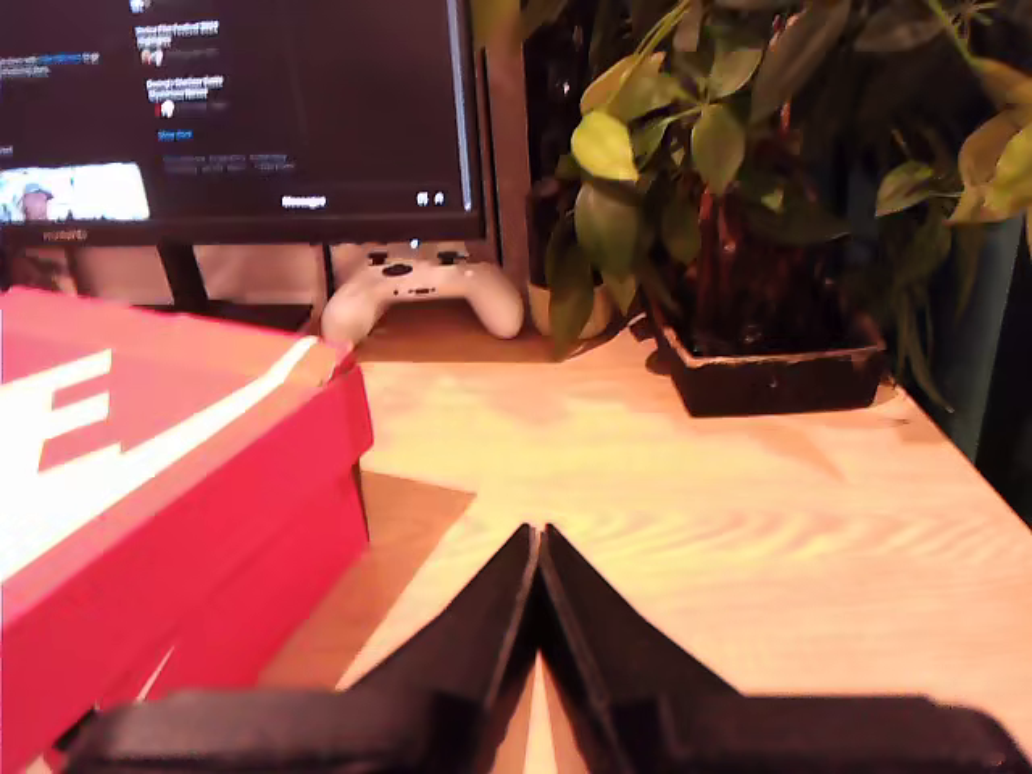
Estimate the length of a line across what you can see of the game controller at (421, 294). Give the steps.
Actual span ≈ 14.7 cm
Edge pixels: (331, 298), (516, 291)
Span in the image = √((516 − 331)² + (298 − 291)²) = 185 px
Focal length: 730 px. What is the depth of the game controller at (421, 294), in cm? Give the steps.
Depth = focal length × actual span / span in the image = 730 × 14.7 / 185 = 58.0 cm
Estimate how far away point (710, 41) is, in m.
0.380
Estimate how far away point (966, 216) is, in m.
0.382
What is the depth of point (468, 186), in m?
0.435
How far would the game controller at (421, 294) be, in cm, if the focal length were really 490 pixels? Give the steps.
Depth = focal length × actual span / span in the image = 490 × 14.7 / 185 = 38.9 cm
